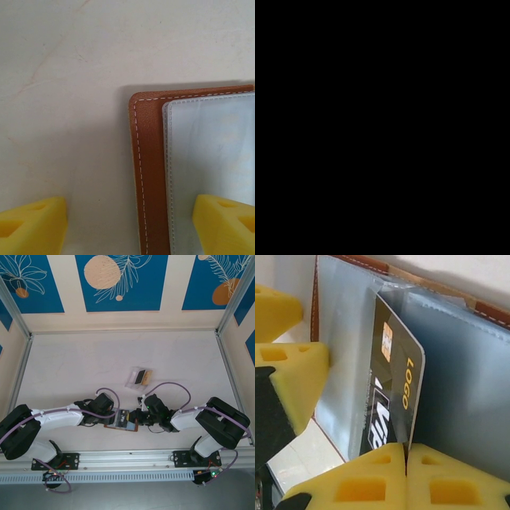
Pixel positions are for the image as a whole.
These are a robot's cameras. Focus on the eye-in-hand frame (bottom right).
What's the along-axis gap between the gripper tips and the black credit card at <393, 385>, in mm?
16 millimeters
